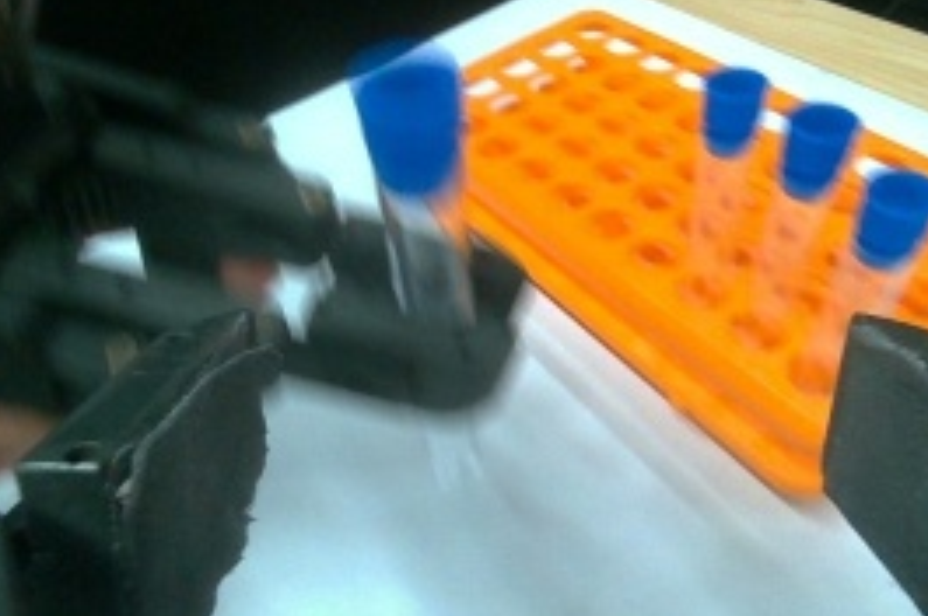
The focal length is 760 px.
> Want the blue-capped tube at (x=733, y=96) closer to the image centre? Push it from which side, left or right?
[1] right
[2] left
[1] right
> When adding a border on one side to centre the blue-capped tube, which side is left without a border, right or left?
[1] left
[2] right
[1] left
